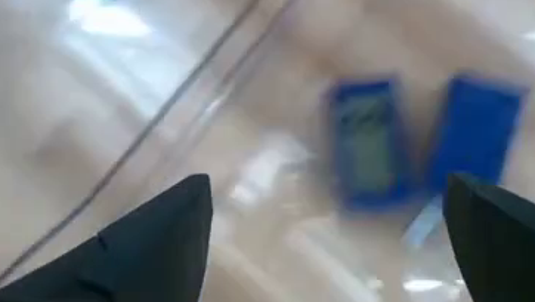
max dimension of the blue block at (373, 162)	6.3 cm.
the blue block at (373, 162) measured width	3.8 cm.
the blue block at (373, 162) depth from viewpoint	23.2 cm.
